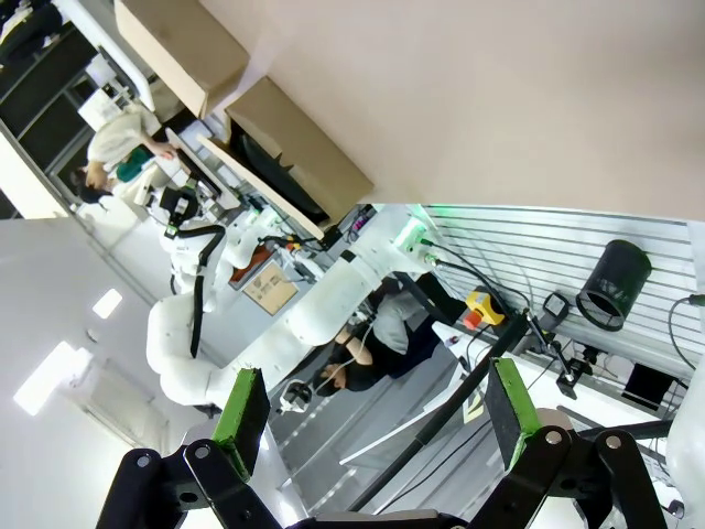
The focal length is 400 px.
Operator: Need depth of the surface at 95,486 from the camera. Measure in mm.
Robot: 1767
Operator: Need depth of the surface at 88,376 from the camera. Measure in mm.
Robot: 2644
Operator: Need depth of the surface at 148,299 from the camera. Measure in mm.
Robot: 5653
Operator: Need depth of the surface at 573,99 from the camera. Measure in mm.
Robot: 225
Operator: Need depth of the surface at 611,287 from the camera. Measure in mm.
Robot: 447
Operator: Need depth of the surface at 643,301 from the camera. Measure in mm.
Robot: 505
